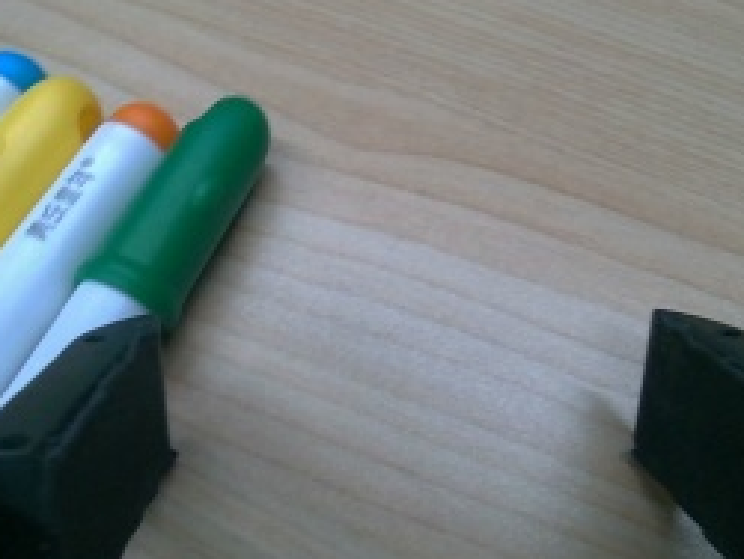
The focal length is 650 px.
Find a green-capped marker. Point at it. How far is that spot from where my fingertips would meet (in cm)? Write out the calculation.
Where the fingertips would meet: at (398, 341), depth ≈ 11.2 cm
Green-capped marker: at (180, 206), depth ≈ 10.8 cm
Forward = object depth - fingertip depth = 10.8 - 11.2 = -0.4 cm
Right of the fingertips ≈ -3.7 cm
Down from the fingertips ≈ -2.3 cm
Distance = √(forward² + right² + down²) = √((-0.4)² + (-3.7)² + (-2.3)²) = 4.4 cm
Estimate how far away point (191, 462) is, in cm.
10.3
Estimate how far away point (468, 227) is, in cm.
12.5
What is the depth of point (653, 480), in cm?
10.1
